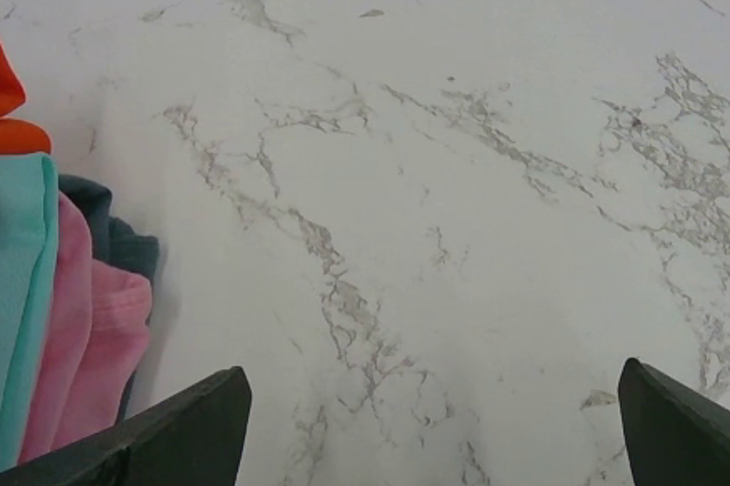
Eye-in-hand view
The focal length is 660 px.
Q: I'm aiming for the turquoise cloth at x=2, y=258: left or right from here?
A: left
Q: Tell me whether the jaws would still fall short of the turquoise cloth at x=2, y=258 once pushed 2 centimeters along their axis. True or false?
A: True.
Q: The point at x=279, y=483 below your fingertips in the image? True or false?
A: True.
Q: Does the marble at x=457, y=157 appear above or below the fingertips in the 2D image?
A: Above.
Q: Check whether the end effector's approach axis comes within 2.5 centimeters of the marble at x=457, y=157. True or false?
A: False.
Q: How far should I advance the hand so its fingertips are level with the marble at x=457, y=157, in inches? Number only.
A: 5.9
